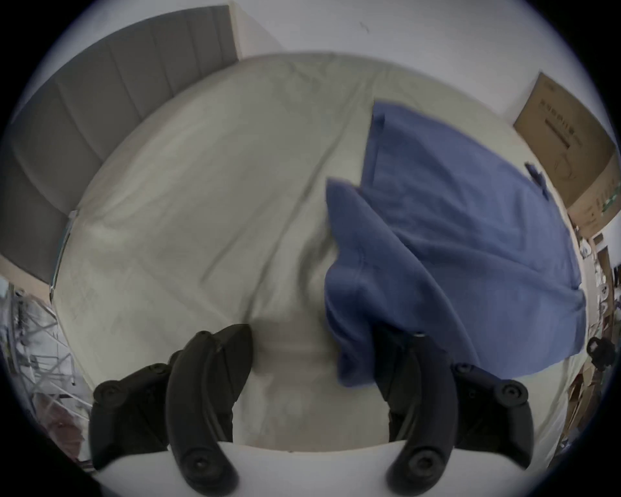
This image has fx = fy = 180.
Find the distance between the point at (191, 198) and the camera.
About 13.3 centimetres
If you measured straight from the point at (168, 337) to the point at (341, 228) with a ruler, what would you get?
About 14.0 centimetres
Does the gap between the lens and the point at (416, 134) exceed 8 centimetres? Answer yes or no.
Yes
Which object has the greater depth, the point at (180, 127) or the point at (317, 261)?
The point at (180, 127)
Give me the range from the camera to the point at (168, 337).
About 8.7 centimetres
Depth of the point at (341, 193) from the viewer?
About 13.0 centimetres
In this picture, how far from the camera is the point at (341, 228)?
About 12.4 centimetres
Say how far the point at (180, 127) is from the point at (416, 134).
About 33.3 centimetres
